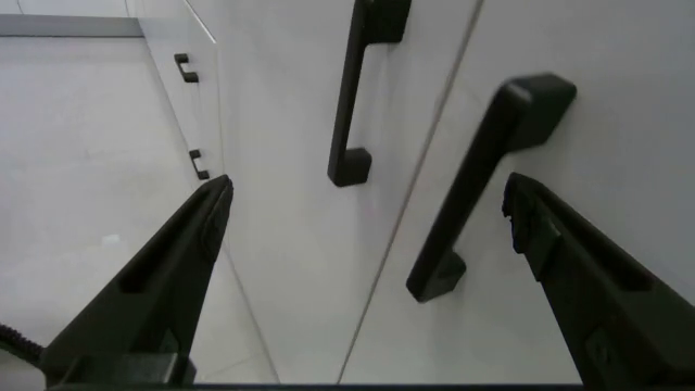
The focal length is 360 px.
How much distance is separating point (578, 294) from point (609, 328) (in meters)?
0.011

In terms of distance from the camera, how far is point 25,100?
1202 mm

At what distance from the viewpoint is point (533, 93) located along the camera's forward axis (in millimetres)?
96

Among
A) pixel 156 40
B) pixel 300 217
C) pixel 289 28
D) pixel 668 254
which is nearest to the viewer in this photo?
pixel 668 254

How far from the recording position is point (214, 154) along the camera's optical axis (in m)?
0.645

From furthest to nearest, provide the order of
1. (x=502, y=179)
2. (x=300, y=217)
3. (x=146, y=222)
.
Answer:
1. (x=146, y=222)
2. (x=300, y=217)
3. (x=502, y=179)

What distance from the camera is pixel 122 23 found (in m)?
1.571

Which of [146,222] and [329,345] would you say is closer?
[329,345]

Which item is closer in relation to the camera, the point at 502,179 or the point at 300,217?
the point at 502,179

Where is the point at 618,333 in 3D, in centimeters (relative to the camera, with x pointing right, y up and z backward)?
(5.6, -2.8, -7.0)

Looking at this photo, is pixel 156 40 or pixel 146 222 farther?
pixel 156 40

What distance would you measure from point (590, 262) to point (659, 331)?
19mm

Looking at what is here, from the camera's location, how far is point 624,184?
0.099 metres

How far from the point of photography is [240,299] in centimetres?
76.3

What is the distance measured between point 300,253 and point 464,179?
0.723 ft

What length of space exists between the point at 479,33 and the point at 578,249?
0.083 m

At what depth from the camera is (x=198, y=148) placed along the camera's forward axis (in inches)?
32.10

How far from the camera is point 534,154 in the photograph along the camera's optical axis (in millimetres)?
120

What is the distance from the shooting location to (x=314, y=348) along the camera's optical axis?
1.126 feet

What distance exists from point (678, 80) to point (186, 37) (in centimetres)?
72.3

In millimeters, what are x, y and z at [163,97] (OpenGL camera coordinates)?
(-669, 369, -1321)

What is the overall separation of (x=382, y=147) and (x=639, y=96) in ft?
0.355

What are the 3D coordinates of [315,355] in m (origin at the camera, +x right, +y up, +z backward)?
(-0.026, -0.156, -0.345)
